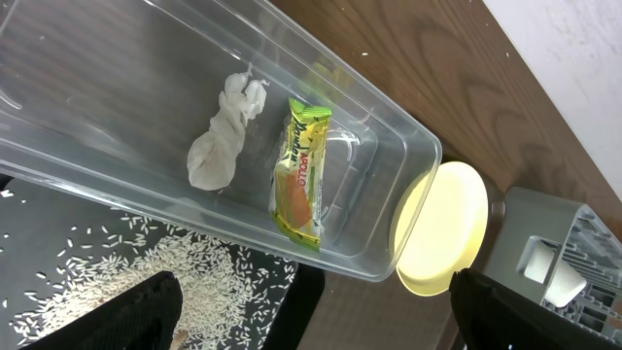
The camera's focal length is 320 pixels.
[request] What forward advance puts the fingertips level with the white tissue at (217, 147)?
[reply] 16.1 centimeters forward.
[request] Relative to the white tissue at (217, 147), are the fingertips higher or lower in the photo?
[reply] In the photo, the fingertips appear lower than the white tissue at (217, 147).
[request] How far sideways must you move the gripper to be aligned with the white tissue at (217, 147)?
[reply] 7.5 centimeters left to line up with the white tissue at (217, 147).
